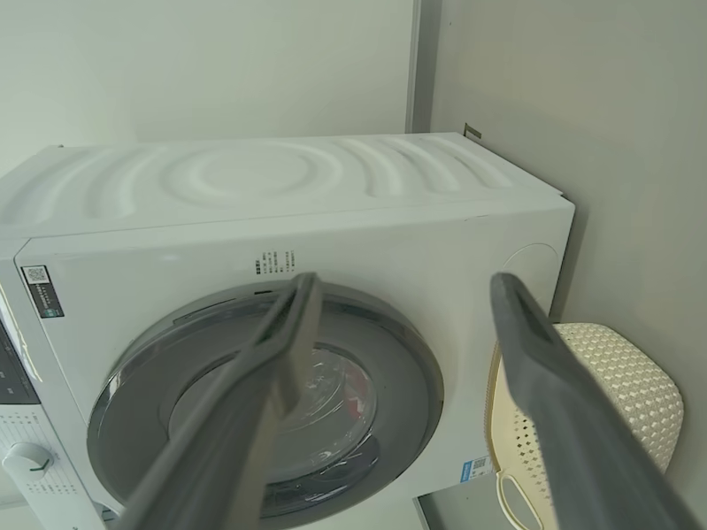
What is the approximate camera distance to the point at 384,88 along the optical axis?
103.4cm

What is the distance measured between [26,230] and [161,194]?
0.512 feet

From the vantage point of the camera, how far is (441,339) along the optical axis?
2.077 ft

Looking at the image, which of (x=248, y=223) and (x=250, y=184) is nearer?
(x=248, y=223)

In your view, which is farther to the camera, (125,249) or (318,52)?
(318,52)

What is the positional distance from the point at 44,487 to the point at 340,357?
45.6 cm

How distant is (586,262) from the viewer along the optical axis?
2.024 feet

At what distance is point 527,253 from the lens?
599 millimetres

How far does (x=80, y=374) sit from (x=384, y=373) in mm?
380

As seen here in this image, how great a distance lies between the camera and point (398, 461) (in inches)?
27.09

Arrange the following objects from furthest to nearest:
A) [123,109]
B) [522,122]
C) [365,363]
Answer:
[123,109] > [522,122] > [365,363]

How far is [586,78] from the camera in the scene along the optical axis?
60.8 centimetres

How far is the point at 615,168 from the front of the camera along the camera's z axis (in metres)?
0.559

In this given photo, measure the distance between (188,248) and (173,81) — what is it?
597mm

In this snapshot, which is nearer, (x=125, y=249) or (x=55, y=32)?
(x=125, y=249)

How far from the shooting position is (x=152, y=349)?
0.504 metres

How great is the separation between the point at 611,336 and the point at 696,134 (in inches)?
10.55

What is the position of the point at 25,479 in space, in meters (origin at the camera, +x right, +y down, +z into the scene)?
(-0.444, 0.290, 0.600)

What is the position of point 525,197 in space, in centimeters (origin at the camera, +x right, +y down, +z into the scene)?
(24.8, -9.9, 61.6)

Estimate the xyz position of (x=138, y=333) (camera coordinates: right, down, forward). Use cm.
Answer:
(-25.7, 8.2, 54.0)

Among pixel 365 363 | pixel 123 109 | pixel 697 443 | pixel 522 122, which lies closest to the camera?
pixel 697 443

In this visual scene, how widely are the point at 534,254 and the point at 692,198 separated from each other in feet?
0.658

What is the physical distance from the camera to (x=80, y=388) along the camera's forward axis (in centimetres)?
55.9
